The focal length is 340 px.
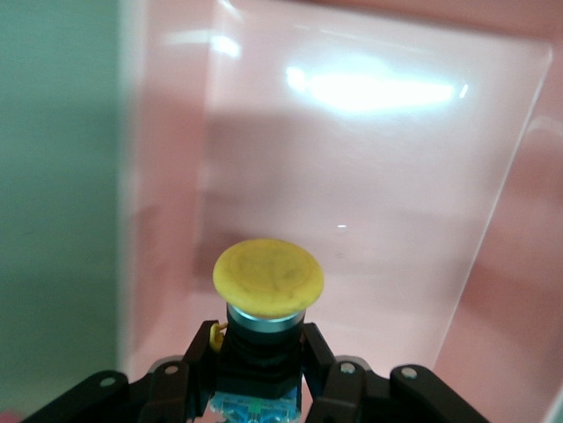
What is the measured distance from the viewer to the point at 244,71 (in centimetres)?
23.0

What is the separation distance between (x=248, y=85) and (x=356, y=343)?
9.11 inches

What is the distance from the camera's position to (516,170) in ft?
0.780

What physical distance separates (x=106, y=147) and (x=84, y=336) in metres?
0.178

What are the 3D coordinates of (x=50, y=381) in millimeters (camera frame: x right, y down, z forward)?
(-226, 163, 328)

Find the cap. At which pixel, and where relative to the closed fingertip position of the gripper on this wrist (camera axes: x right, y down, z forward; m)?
(268,278), offset (0.006, -0.037, -0.042)

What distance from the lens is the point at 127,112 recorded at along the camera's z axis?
9.45 inches

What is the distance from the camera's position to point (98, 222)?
0.270 m

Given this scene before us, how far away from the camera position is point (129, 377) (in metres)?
0.190

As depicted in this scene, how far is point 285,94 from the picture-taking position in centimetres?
23.4

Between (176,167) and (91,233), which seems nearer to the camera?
(176,167)

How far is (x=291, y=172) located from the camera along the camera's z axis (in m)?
0.252

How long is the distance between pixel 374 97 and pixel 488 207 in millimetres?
121

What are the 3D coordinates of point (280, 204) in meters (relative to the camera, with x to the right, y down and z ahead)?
(-0.002, -0.006, 0.261)

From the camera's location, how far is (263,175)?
0.253 m

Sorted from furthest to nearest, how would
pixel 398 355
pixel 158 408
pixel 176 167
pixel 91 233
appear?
pixel 398 355, pixel 91 233, pixel 176 167, pixel 158 408

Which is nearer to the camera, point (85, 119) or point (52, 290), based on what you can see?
point (85, 119)

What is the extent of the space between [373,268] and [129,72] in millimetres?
231
